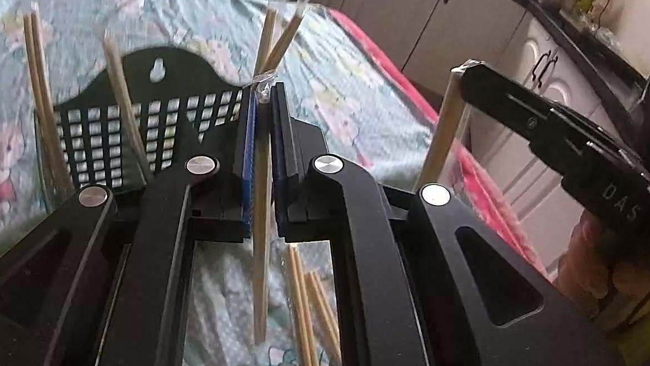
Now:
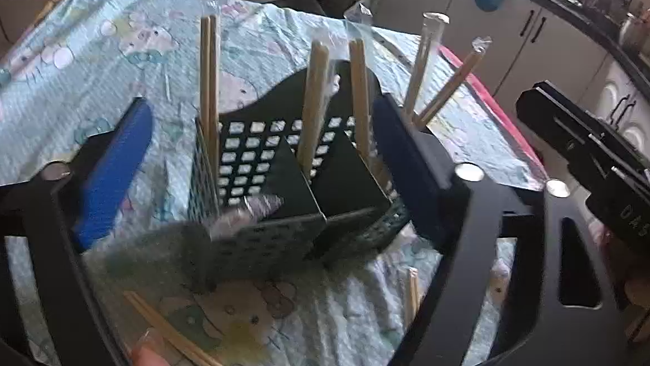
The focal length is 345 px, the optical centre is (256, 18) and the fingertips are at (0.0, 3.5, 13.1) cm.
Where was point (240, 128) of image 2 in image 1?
[77, 116]
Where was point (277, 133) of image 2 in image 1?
[114, 119]
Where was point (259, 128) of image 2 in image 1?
[96, 114]
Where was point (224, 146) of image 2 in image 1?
[69, 134]
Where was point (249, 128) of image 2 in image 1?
[86, 114]
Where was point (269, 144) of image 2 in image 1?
[111, 129]
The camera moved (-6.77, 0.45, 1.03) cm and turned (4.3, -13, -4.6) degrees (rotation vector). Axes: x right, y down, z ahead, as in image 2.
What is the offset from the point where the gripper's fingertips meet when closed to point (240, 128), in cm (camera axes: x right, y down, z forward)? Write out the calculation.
In image 1: (77, 116)
Lens distortion: too large to triangulate
Depth: about 21.2 cm
Right of the camera: about -1.1 cm
Down from the camera: about 7.0 cm
From the fingertips = (right, down, depth) - fingertips = (-1.1, 7.0, 21.2) - (0.0, 3.5, 13.1) = (-1.1, 3.5, 8.1) cm
Would closing now pinch that exact spot? no
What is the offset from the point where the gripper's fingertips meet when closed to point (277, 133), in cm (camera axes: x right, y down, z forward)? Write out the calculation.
In image 1: (114, 119)
Lens distortion: too large to triangulate
Depth: about 22.3 cm
Right of the camera: about 1.4 cm
Down from the camera: about 7.8 cm
From the fingertips = (right, down, depth) - fingertips = (1.4, 7.8, 22.3) - (0.0, 3.5, 13.1) = (1.4, 4.3, 9.2) cm
Would closing now pinch that exact spot? no
